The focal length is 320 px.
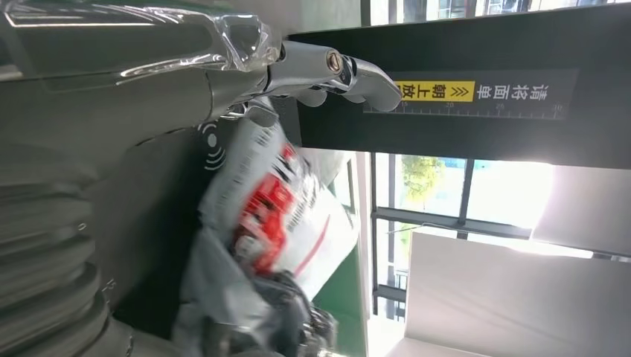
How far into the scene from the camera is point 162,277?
0.801ft

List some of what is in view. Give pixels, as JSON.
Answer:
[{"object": "package", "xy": [276, 216]}]
